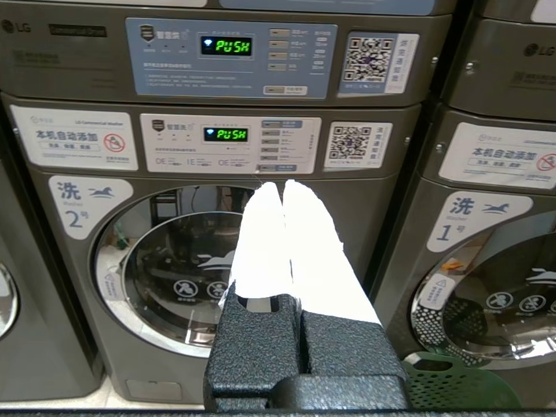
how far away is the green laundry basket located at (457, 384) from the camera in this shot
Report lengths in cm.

approx. 103.7 cm

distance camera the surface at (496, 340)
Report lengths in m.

approx. 0.963 m

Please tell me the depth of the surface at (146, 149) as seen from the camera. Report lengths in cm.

approx. 59.7 cm

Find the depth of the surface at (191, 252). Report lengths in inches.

approx. 30.3 in

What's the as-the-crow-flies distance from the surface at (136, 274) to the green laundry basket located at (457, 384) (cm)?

approx. 88.4 cm

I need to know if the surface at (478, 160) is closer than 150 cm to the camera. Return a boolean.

true

